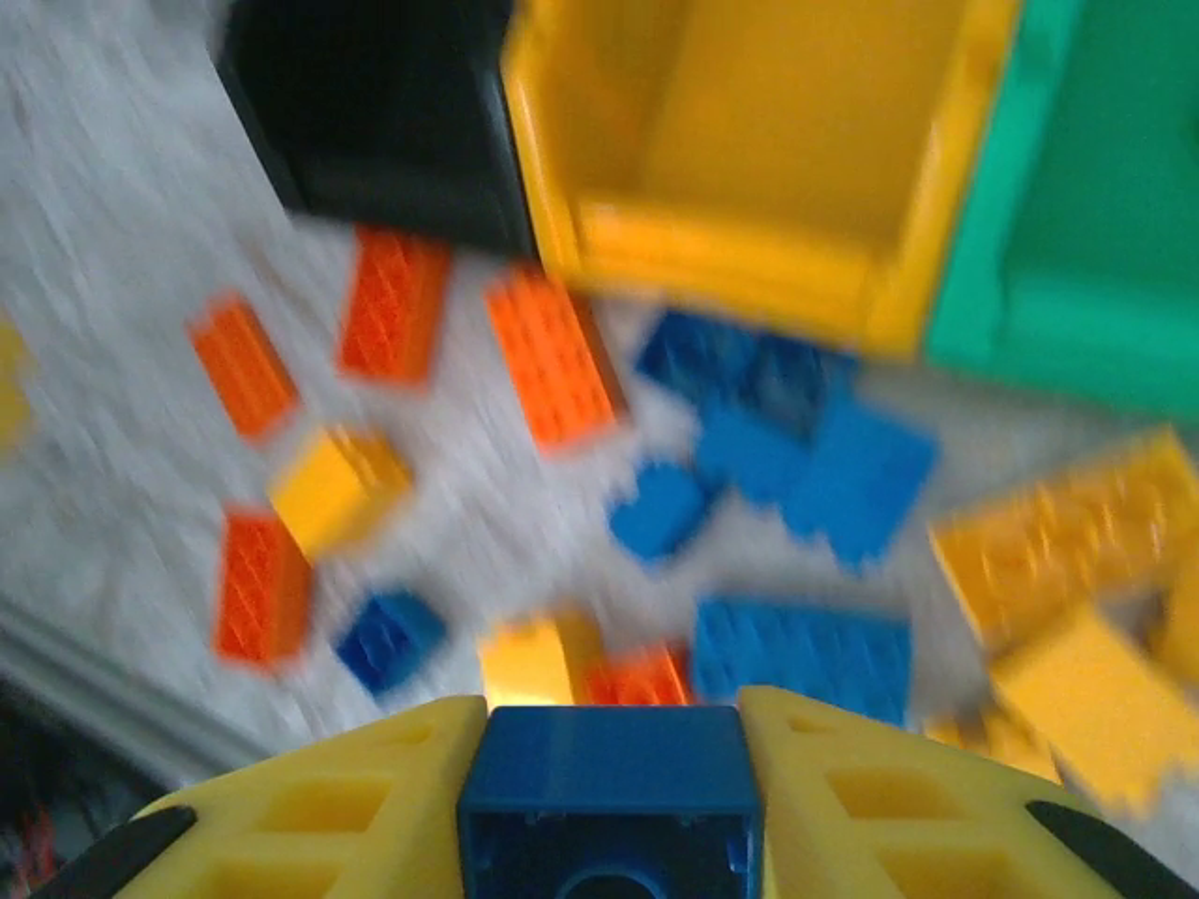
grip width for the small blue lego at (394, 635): 4 centimetres
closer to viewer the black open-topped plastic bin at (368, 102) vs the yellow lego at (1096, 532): the yellow lego
